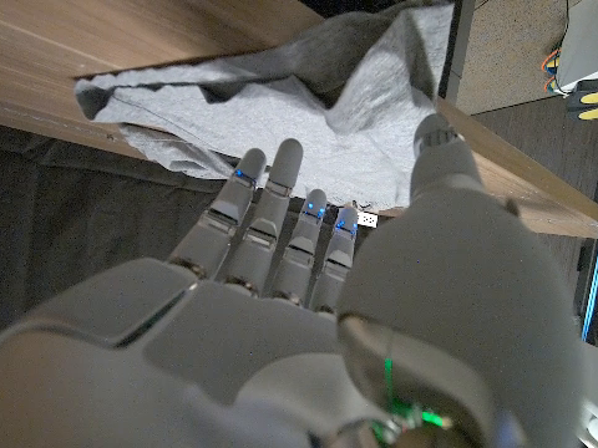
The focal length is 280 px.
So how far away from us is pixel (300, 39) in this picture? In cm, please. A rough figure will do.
13
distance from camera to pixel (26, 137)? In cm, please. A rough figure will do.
64
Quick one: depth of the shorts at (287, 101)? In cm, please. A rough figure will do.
18
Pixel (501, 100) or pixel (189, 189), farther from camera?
pixel (501, 100)
